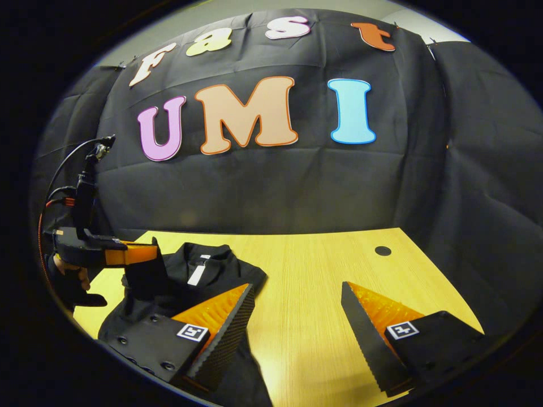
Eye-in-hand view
Question: How far is pixel (364, 178) from where the picture was taken?
Answer: approx. 24.7 inches

Question: how far pixel (340, 108) from pixel (424, 328)
Answer: approx. 27.4 inches

Question: Can you measure pixel (354, 349) to pixel (307, 285)?
Answer: approx. 8.5 inches

Question: Which is at less depth: pixel (165, 185) or pixel (354, 349)?
Answer: pixel (354, 349)

Question: Depth-wise, pixel (424, 328) or pixel (268, 152): which comes first?
Answer: pixel (424, 328)

Question: depth check: pixel (307, 285) vs pixel (340, 108), which is farther
Answer: pixel (340, 108)

